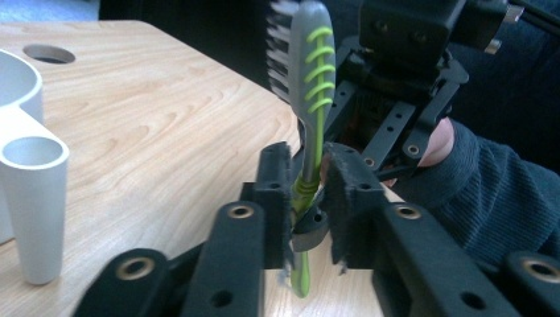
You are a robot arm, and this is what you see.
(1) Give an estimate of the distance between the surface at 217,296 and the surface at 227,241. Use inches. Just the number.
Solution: 0.5
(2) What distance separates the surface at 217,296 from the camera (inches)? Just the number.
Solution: 2.0
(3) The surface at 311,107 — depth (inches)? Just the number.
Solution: 3.5
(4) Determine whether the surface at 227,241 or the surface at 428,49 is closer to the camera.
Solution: surface at 227,241
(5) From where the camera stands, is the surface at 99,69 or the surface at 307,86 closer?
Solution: surface at 307,86
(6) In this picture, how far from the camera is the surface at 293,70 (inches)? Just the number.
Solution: 3.3
